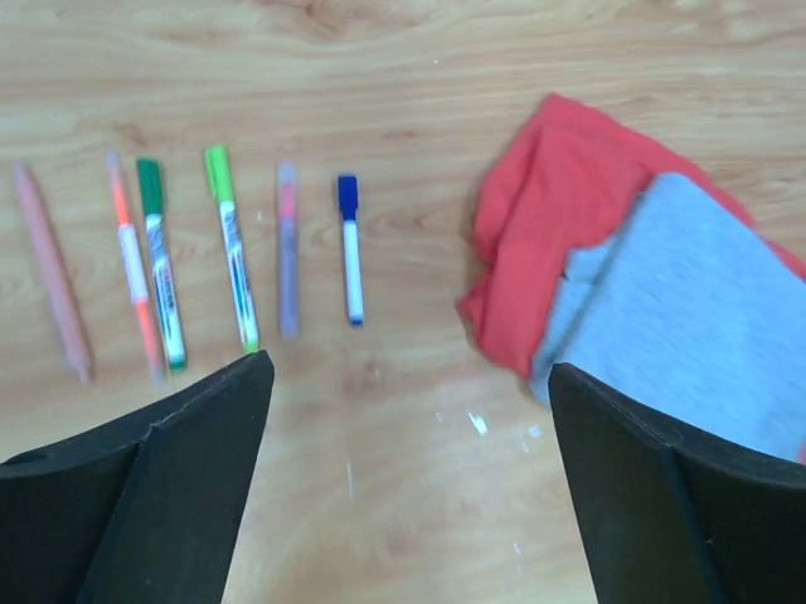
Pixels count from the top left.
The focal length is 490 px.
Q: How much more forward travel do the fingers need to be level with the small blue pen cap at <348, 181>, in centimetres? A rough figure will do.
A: 20cm
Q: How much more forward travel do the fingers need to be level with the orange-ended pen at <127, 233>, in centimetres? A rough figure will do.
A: 15cm
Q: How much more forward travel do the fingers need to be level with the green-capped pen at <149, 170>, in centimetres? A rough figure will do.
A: 18cm
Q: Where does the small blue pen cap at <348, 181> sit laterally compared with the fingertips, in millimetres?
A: left: 47mm
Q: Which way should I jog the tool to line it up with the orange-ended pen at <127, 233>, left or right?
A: left
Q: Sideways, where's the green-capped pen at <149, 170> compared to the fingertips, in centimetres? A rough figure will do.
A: left: 17cm
